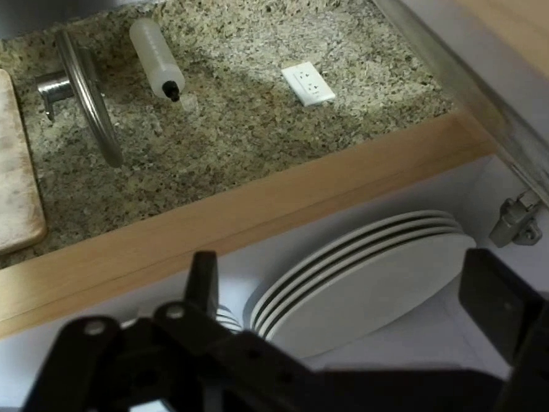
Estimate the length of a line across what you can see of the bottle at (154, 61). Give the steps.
Actual size: about 5.9 cm
Opposite edges: (143, 67), (171, 53)
Apparent size = sqrt((171 - 143)^2 + (67 - 53)^2) = 31 px
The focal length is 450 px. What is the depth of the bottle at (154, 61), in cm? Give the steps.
Distance from the camera = focal length * actual size / apparent size = 450 * 5.9 / 31 = 85.6 cm
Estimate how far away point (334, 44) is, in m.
0.979
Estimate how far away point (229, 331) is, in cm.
10.3
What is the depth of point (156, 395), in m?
0.117
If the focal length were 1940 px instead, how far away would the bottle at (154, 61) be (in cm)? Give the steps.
Distance from the camera = focal length * actual size / apparent size = 1940 * 5.9 / 31 = 369.2 cm
